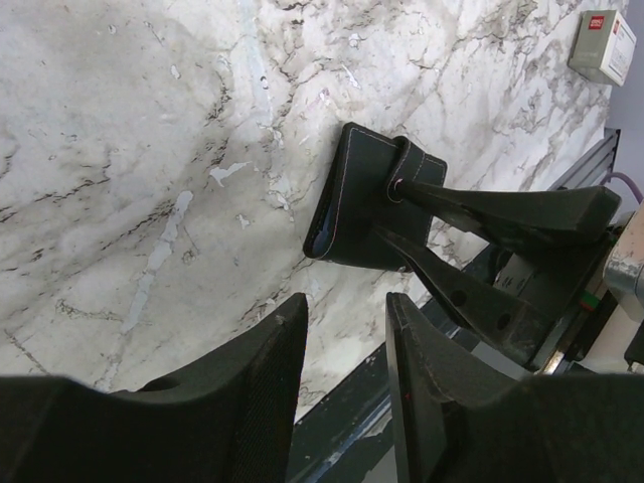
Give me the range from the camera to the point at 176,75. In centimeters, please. About 17.0 cm
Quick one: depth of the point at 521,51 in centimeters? About 35.6 cm
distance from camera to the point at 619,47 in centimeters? About 43.5 cm
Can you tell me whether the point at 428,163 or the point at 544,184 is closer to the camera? The point at 428,163
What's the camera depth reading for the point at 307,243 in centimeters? About 24.3 cm
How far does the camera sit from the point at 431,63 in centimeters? About 27.5 cm
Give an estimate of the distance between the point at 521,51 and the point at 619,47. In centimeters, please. About 17.4 cm
